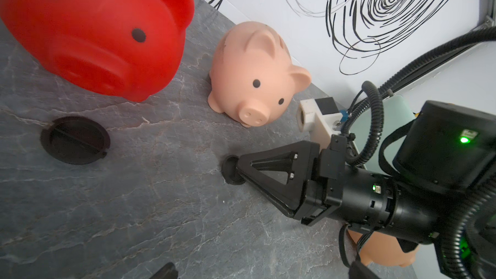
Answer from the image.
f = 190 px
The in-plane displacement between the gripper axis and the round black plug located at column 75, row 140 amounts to 13.5 cm left and 4.0 cm up.
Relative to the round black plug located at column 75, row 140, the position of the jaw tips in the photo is lower.
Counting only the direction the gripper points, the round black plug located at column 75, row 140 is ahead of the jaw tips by 6.3 cm.
